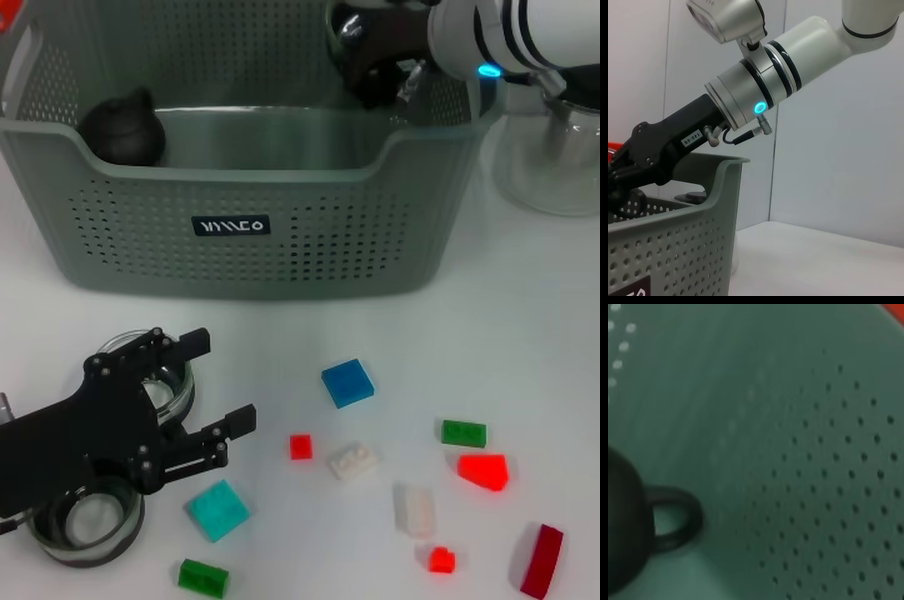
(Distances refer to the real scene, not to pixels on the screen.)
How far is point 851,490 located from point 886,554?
1.2 inches
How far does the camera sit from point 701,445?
15.9 inches
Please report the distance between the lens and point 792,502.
14.5 inches
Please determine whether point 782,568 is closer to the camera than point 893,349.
no
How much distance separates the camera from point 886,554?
13.2 inches
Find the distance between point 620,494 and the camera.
14.0 inches
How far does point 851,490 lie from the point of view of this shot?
13.5 inches
